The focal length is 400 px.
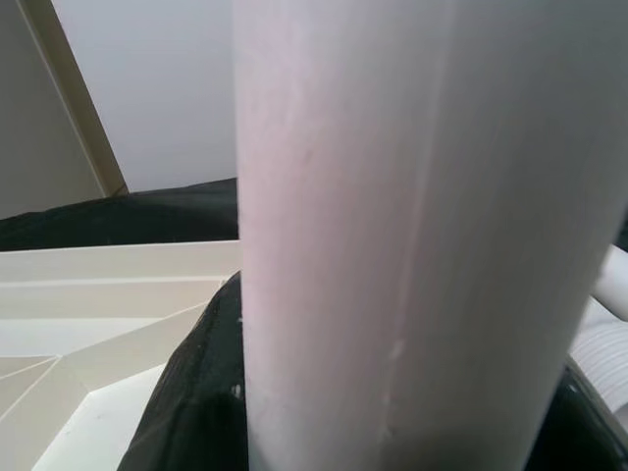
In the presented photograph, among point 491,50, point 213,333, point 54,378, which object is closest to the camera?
point 491,50

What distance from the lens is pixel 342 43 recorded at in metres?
0.043

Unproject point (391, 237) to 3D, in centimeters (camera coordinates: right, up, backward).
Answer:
(1.0, -0.1, -4.9)

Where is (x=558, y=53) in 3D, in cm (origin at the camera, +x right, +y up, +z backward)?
(2.7, 1.9, -4.2)

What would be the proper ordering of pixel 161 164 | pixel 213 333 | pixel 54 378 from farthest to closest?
pixel 161 164
pixel 54 378
pixel 213 333

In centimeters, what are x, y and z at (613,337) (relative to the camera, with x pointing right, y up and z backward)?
(13.4, -4.8, -17.4)

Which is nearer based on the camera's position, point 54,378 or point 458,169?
point 458,169

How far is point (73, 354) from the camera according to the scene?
8.70 inches

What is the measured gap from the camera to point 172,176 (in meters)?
0.523

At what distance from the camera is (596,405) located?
65 mm

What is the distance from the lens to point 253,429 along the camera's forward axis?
0.062 m

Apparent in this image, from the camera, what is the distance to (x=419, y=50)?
4.2 centimetres

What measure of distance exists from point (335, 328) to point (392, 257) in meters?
0.013

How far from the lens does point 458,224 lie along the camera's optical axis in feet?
0.158

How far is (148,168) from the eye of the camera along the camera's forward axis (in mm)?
520

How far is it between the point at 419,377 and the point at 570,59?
4.4 centimetres

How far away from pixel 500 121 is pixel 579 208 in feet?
0.060

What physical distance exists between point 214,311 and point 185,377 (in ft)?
0.048

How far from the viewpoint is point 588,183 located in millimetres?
50

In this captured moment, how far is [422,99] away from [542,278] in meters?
0.030

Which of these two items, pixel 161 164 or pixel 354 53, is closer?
pixel 354 53

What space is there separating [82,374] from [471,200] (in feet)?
0.799

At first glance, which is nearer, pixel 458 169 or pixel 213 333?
pixel 458 169
